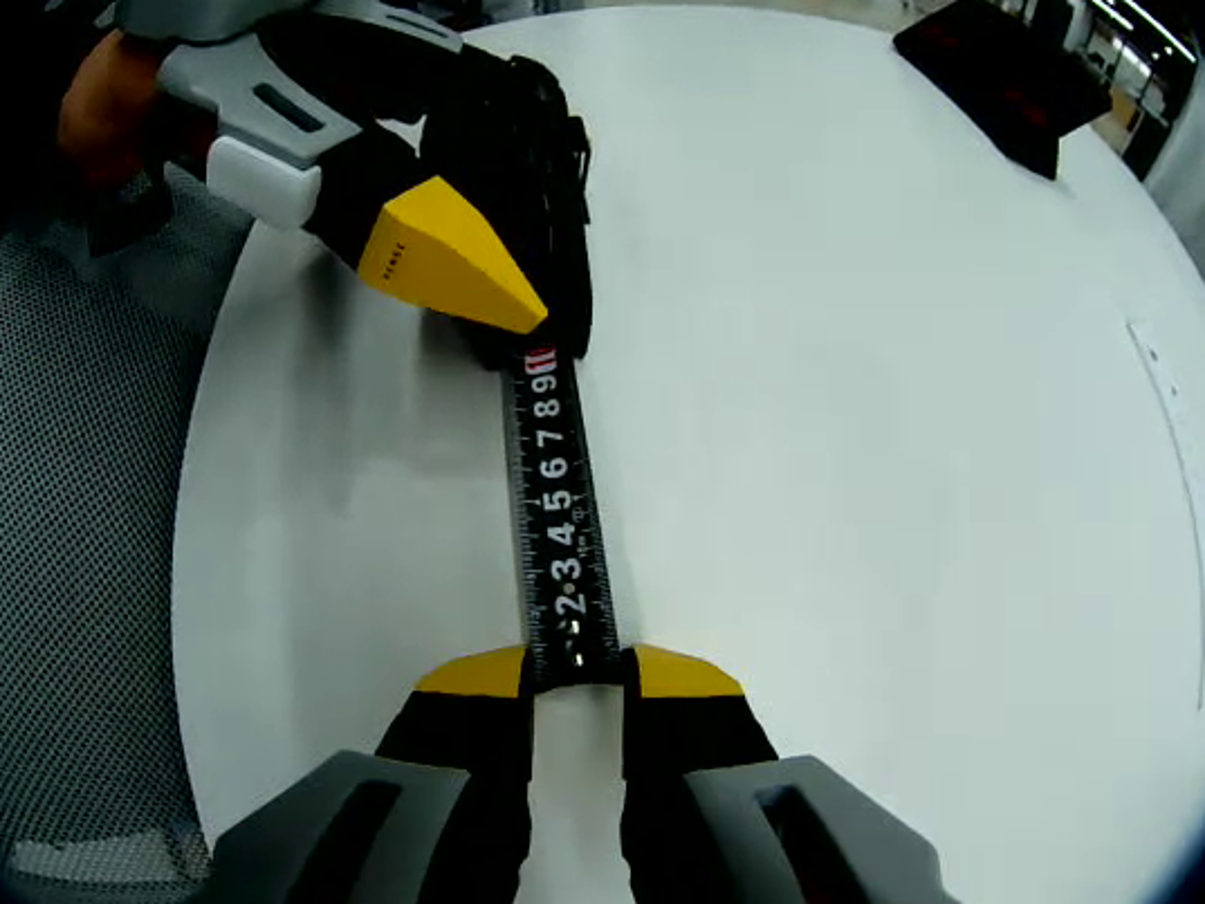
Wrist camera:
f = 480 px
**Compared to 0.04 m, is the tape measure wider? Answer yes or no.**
no

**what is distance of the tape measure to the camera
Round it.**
0.10 m

